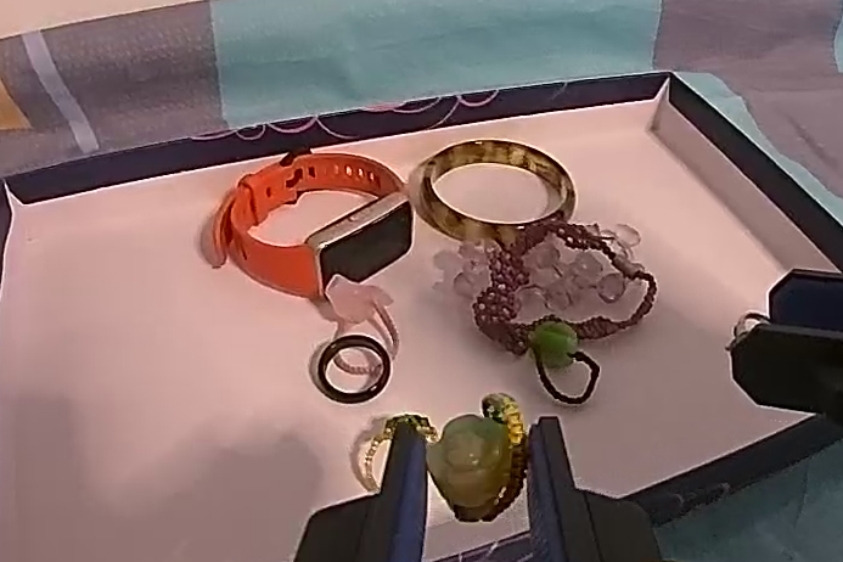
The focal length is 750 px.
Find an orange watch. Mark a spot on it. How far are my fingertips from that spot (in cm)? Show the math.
Where the fingertips would meet: pixel (470, 448), depth ≈ 13.1 cm
Orange watch: pixel (374, 234), depth ≈ 25.2 cm
Ahead = object depth − fingertip depth = 25.2 − 13.1 = 12.1 cm
Right of the fingertips ≈ -3.3 cm
Down from the fingertips ≈ -4.1 cm
Straight-line distance = √(ahead² + right² + down²) = √(12.1² + (-3.3)² + (-4.1)²) = 13.2 cm
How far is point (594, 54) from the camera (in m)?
0.418
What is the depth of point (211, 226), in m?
0.272
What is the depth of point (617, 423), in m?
0.222
